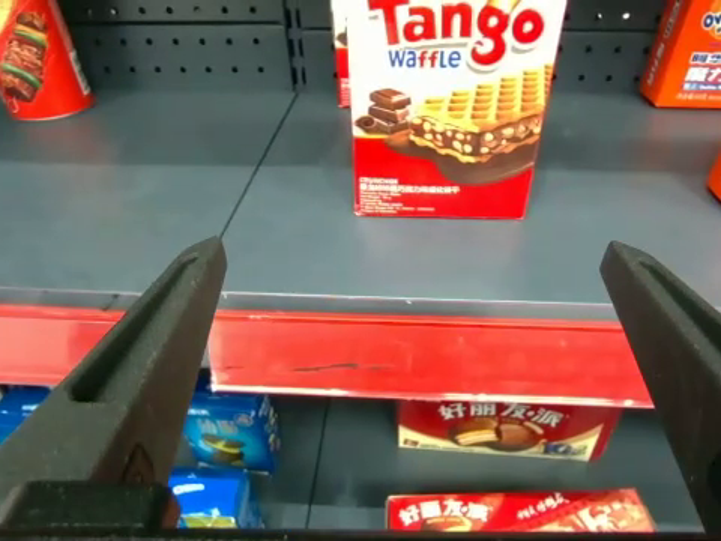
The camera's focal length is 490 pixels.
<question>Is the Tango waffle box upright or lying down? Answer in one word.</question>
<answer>Upright</answer>
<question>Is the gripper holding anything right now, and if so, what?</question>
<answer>No, there is nothing between its open fingers.</answer>
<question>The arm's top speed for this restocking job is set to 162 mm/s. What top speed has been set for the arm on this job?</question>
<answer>The arm's top speed is set to 162 mm/s.</answer>
<question>Depth of the spot at pixel <547, 41> from the viewer?</question>
<answer>21.3 cm</answer>
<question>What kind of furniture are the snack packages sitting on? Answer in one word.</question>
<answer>Shelf</answer>
